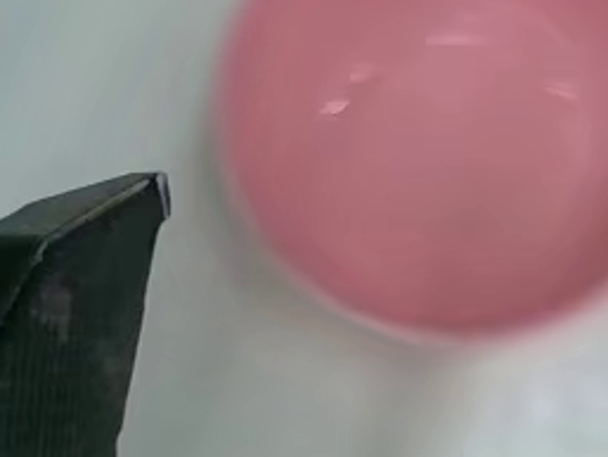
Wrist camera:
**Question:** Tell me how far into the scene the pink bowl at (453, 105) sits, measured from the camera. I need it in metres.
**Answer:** 0.278 metres.

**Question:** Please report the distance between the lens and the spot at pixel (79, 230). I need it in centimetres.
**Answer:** 8.5 centimetres.

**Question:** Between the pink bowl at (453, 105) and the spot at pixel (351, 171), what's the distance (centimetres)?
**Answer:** 3.7 centimetres.

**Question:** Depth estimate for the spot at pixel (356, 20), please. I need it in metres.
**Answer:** 0.276 metres.

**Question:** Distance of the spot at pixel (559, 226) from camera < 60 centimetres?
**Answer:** Yes.

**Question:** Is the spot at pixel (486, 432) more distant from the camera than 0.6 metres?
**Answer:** No.

